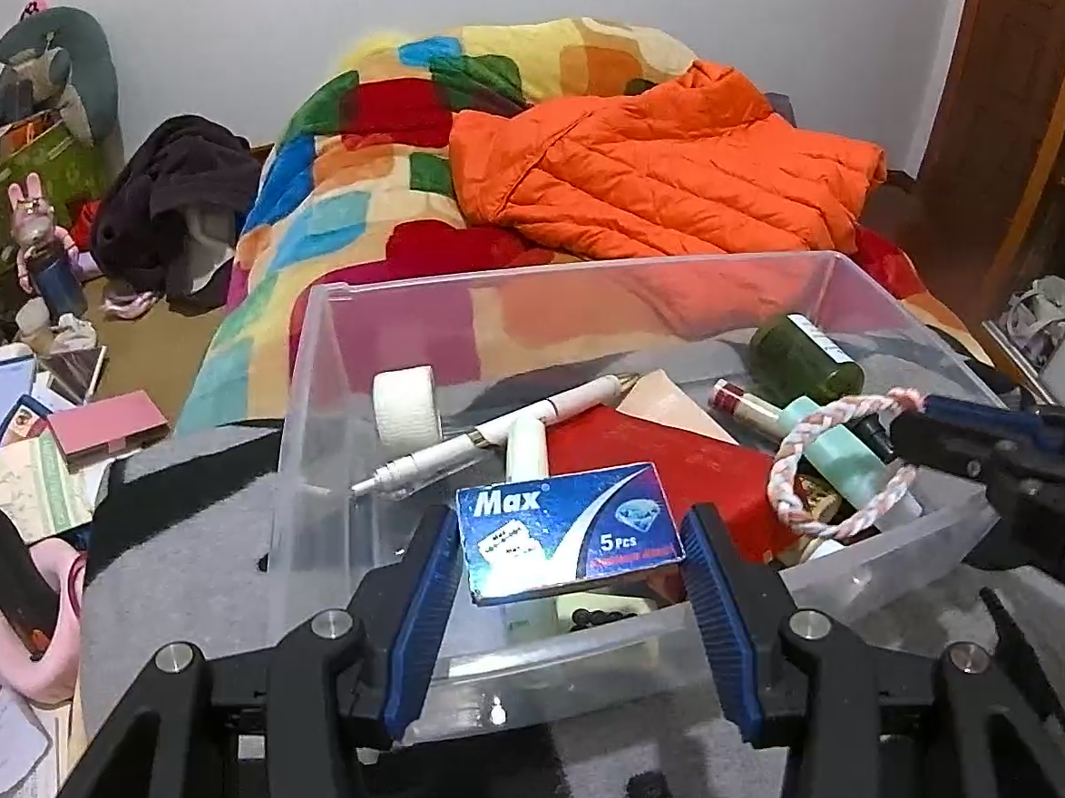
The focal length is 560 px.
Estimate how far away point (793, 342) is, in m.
0.26
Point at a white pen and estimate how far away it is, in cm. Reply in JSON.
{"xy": [503, 427], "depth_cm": 22.5}
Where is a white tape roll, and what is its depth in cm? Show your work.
Pixel: (407, 404)
Endpoints: (399, 370), (413, 451)
Size in the image = √((413 − 399)² + (451 − 370)²) = 82 px
True size ≈ 3.4 cm
Depth = focal length × true size / size in the image = 560 × 3.4 / 82 = 23.2 cm
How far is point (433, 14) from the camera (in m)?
1.33
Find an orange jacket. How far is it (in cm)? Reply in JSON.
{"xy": [666, 173], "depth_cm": 53.7}
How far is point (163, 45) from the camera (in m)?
1.08
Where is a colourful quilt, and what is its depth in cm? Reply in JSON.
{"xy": [357, 173], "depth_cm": 63.1}
